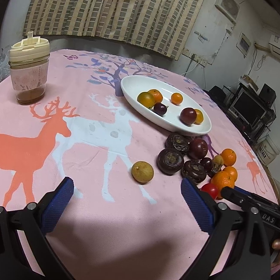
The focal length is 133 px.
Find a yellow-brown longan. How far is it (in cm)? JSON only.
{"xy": [142, 171], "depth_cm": 14.9}
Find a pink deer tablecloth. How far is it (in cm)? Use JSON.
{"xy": [21, 140], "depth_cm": 14.2}
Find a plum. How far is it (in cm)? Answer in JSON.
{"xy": [198, 147], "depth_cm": 20.6}
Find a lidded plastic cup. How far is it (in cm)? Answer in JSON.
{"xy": [29, 68], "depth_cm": 14.9}
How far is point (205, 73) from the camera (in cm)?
116.7
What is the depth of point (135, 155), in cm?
19.0
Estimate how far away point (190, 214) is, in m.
0.143
